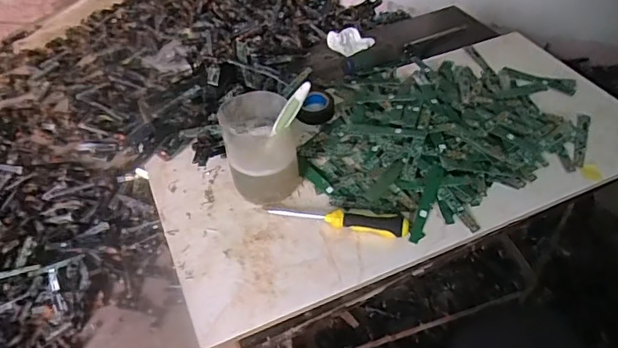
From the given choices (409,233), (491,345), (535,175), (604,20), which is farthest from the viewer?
(604,20)

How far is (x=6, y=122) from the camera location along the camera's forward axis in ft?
3.961

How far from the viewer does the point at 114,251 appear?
3.180ft

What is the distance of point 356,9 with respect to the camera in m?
1.418

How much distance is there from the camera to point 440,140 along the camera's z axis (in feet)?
1.811

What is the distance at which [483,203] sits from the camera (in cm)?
52.7

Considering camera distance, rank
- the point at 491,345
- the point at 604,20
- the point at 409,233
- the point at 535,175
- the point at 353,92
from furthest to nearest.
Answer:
the point at 604,20, the point at 353,92, the point at 535,175, the point at 409,233, the point at 491,345

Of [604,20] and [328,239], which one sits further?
[604,20]

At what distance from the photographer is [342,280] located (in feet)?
1.552

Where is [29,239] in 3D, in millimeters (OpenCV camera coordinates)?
(-533, 125, 940)

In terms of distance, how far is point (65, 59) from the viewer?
1397 millimetres

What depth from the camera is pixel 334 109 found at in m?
0.635

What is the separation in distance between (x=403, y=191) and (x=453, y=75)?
0.696 ft

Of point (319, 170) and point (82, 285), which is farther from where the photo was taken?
point (82, 285)

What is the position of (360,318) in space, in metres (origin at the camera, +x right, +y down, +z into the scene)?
(0.093, 0.261, 0.894)

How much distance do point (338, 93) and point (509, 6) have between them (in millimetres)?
821

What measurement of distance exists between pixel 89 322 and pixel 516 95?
0.802m

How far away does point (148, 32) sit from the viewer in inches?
57.07

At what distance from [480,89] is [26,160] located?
3.347 feet

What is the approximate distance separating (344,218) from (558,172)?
0.251m

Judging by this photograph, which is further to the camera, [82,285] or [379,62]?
[82,285]

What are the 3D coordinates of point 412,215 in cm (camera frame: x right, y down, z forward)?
(10.9, 4.4, 52.1)

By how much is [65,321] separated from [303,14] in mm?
998
